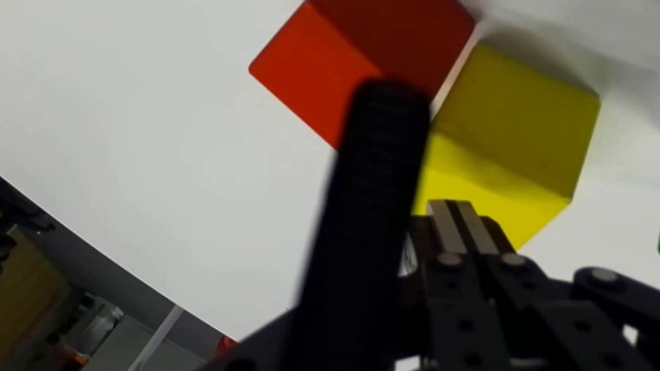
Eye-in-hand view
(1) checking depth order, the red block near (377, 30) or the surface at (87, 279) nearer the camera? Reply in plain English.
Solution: Looks like the red block near (377, 30).
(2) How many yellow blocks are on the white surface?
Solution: Just one
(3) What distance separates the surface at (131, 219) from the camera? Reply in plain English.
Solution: 59.8 centimetres, roughly.
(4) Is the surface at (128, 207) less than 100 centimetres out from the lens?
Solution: Yes
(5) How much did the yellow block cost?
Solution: The photo can't tell us what it cost.
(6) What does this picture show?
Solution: A dark gripper is close to a red block and a yellow block on a white surface, with some clutter below the surface's edge at the lower left.
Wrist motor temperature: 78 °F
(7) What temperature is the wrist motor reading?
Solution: 78 °F
